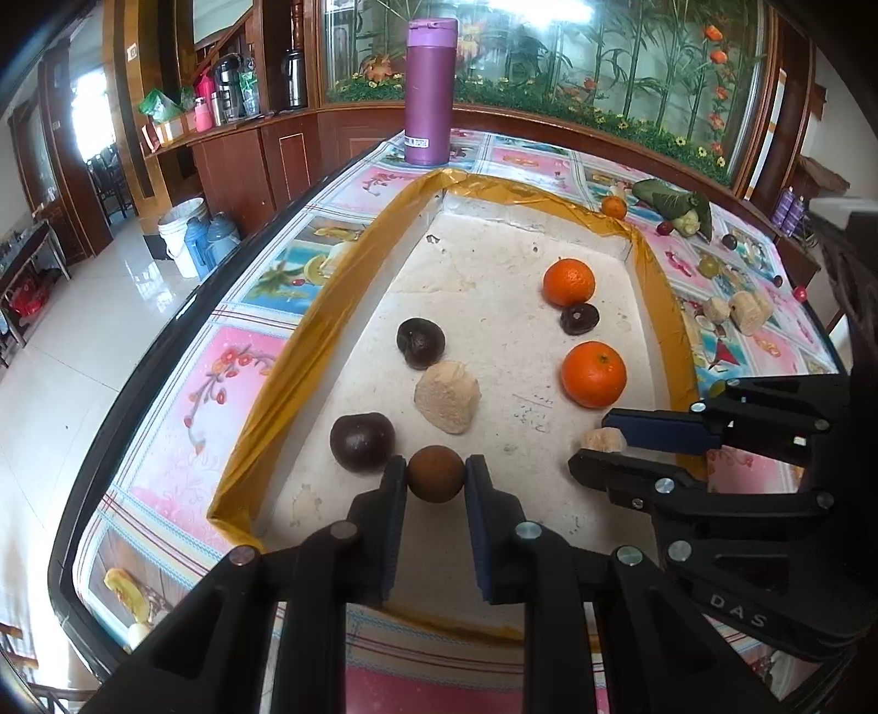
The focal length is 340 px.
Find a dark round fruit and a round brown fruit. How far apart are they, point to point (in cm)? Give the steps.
Dark round fruit: pixel (361, 440), depth: about 12.9 cm
Round brown fruit: pixel (434, 469), depth: about 11.1 cm
Difference across the image: about 2.9 cm
Depth difference = 12.9 - 11.1 = 1.8 cm
Straight-line distance = sqrt(difference across the image^2 + depth difference^2) = sqrt(2.9^2 + 1.8^2) = 3.4 cm
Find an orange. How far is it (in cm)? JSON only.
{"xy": [592, 370], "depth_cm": 15.0}
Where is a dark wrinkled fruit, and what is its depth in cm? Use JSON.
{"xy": [580, 318], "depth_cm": 19.0}
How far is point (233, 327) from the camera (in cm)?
19.1
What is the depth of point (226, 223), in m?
1.155
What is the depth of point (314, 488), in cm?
13.5
